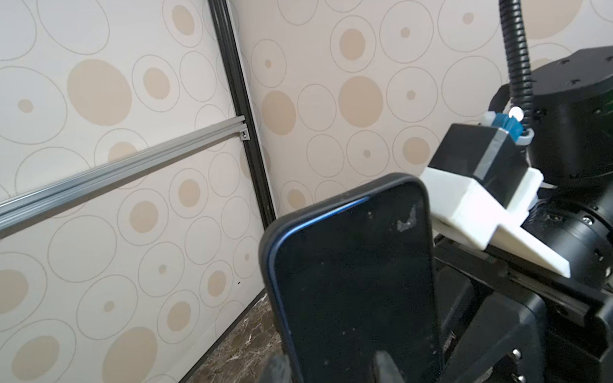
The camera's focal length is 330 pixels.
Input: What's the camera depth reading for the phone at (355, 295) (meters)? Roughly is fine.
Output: roughly 0.13m
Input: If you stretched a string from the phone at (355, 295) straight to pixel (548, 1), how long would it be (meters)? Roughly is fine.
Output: roughly 0.62m
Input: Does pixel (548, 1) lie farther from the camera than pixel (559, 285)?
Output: yes
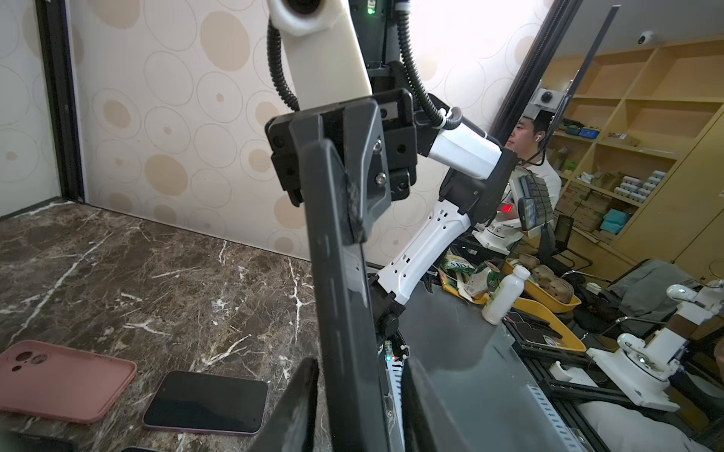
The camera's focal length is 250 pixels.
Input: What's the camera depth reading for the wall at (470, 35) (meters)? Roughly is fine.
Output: roughly 0.60m
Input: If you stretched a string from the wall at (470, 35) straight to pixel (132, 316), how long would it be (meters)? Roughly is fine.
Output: roughly 0.87m
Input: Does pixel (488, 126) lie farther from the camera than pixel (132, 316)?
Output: yes
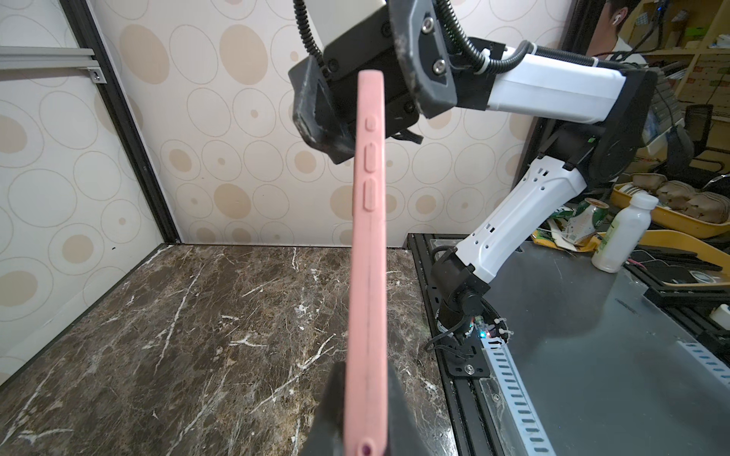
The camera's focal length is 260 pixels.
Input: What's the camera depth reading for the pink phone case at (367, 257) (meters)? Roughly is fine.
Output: roughly 0.08m
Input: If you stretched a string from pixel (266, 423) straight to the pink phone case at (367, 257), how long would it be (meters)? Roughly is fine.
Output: roughly 0.41m
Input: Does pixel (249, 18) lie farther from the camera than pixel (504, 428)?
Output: yes
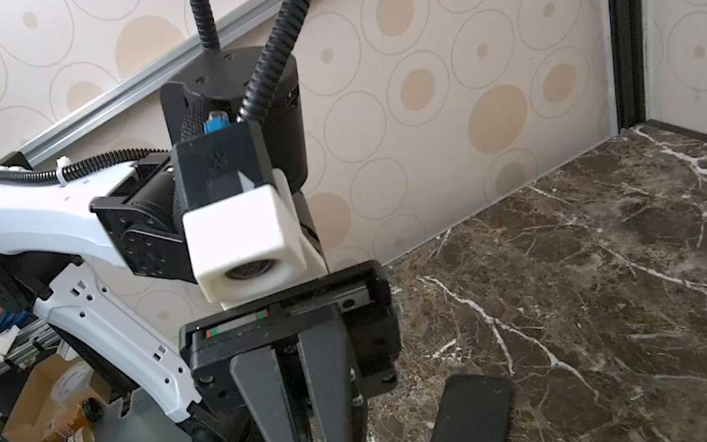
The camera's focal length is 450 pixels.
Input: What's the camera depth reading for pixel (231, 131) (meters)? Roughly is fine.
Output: roughly 0.14m
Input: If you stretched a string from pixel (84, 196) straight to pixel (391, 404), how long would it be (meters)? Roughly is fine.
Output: roughly 0.42m
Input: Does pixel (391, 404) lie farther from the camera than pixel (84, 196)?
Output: yes
